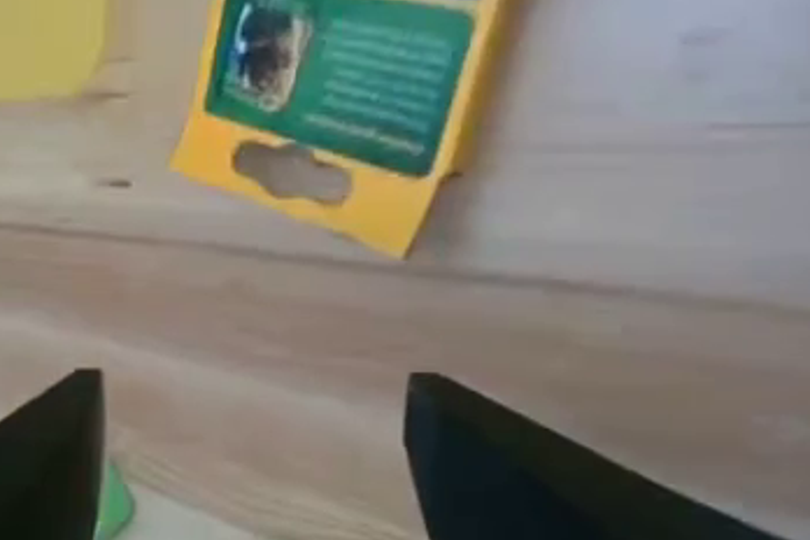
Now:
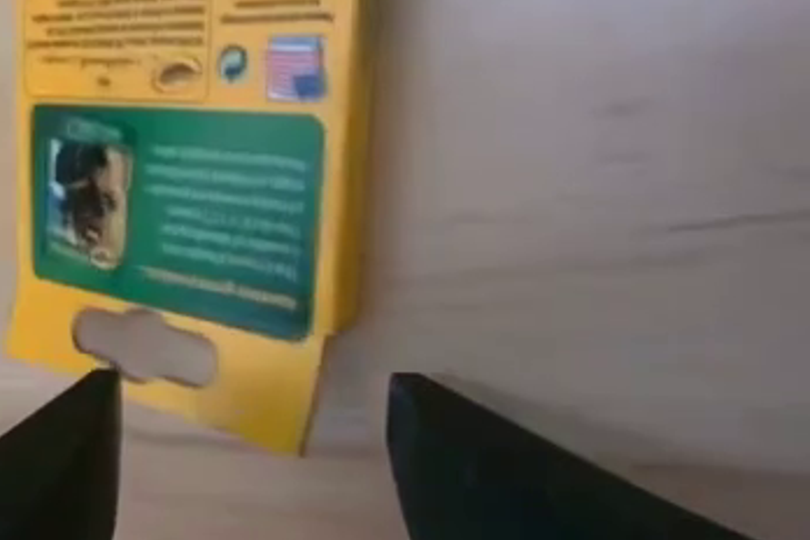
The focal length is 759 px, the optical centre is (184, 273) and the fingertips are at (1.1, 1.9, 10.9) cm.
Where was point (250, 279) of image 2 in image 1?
[390, 129]
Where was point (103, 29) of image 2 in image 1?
out of view
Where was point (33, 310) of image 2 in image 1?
[199, 138]
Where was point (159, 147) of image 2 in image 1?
[337, 21]
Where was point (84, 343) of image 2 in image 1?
[240, 166]
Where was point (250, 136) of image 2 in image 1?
[414, 21]
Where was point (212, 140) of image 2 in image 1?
[382, 20]
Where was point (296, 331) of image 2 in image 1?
[420, 170]
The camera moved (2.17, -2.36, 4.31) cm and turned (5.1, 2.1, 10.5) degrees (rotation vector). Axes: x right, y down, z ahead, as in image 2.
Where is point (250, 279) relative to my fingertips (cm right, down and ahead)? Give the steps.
Same point in image 1: (390, 129)
Lens distortion: small
With the camera's turn undone = (390, 129) rotated by (-5.1, -2.1, -10.5) degrees = (335, 167)
Shift in y = 167 - 279 = -112 px
Pixels from centre = 167 - 273 = -106 px
Depth = (focal length × move down - pixels from centre × move ahead) / shift = (759 × (-2.36) - (-106) × 4.31) / (-112) = (-1791.24 - (-456.86)) / (-112) = -1334.38 / (-112) = 11.9 cm
Right of the camera = (x - centre x) × depth / focal length = (250 - 184) × 11.9 / 759 = 1.0 cm
Down from the camera = (y - centre y) × depth / focal length = (279 - 273) × 11.9 / 759 = 0.1 cm
Offset = (right, down, depth) - fingertips = (1.0, 0.1, 11.9) - (1.1, 1.9, 10.9) = (-0.1, -1.8, 1.0) cm
Between the fingers? no
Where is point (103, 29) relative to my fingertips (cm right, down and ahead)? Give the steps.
Same point in image 1: out of view, so can't triangulate
Depth ≈ 12.7 cm
Right of the camera = (x - centre x) × depth / focal length = (103 - 184) × 12.7 / 759 = -1.4 cm
Down from the camera = (y - centre y) × depth / focal length = (29 - 273) × 12.7 / 759 = -4.1 cm
Offset = (right, down, depth) - fingertips = (-1.4, -4.1, 12.7) - (1.1, 1.9, 10.9) = (-2.5, -6.0, 1.8) cm
Between the fingers? no
